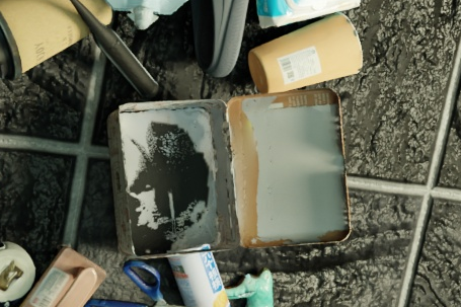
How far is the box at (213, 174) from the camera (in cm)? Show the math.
Endpoints: (112, 183), (345, 163)
True span ≈ 26.8 cm
Span in pixels = √((345 − 112)² + (183 − 163)²) = 234 px
Focal length ≈ 930 px
Depth = focal length × true span ÷ span in pixels = 930 × 26.8 ÷ 234 = 106.5 cm
